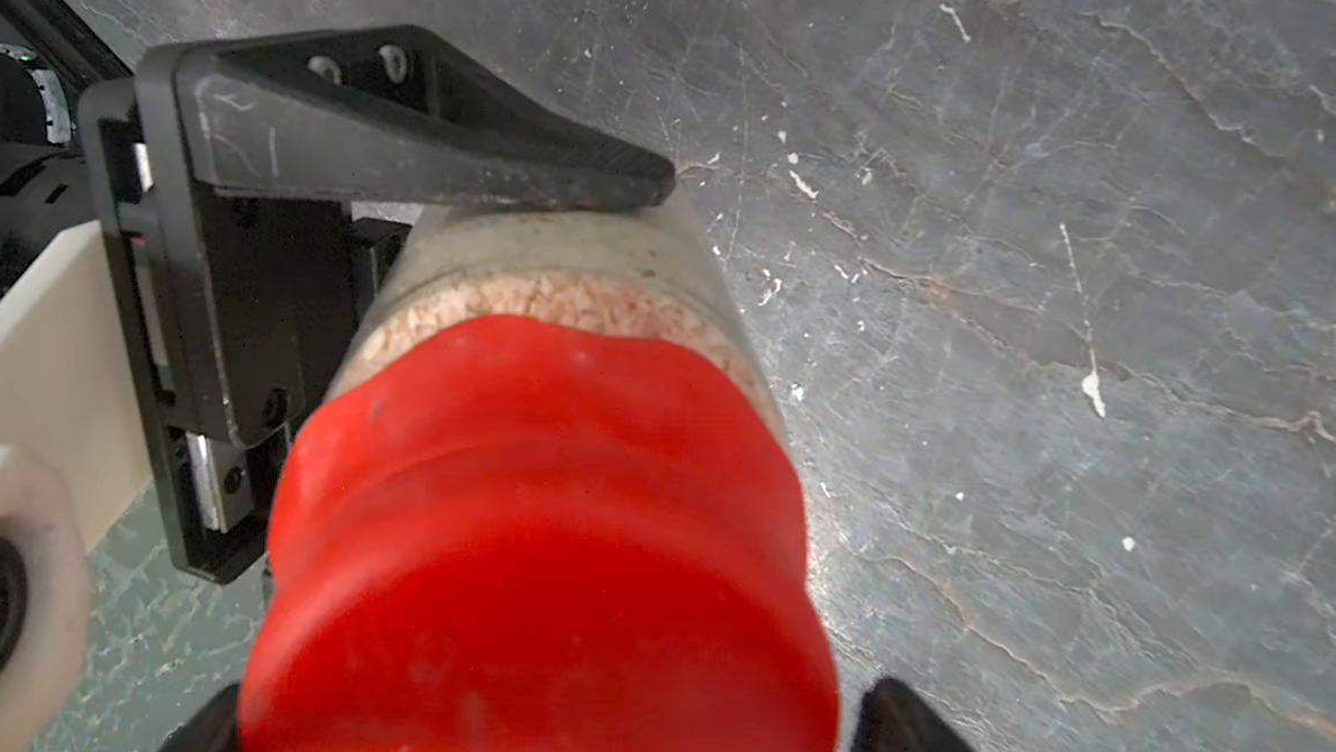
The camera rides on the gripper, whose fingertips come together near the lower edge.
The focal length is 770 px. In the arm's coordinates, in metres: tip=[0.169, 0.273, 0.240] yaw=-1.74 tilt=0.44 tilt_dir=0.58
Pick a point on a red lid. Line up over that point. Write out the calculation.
Red lid: pixel (535, 670)
Spot straight below the gripper: (570, 721)
Offset right in the image ≈ 0.003 m
Offset up in the image ≈ 0.020 m
Image right, in the arm's axes = (cos(yaw), sin(yaw)) = (cos(-1.74), sin(-1.74)) = (-0.168, -0.986)
Image up, in the arm's axes = (-sin(yaw), cos(yaw)) = (0.986, -0.168)
Move = offset right × image right + offset up × image up = 0.003 × (-0.168, -0.986) + 0.020 × (0.986, -0.168) = (0.019, -0.006) m
Target = tip + move = (0.169, 0.273) + (0.019, -0.006) = (0.188, 0.267) m
Distance to move = √(0.019² + (-0.006)²) = 0.01992 m
Lined up to begin with (within 0.02 m)? 0.01992 < 0.02, so yes
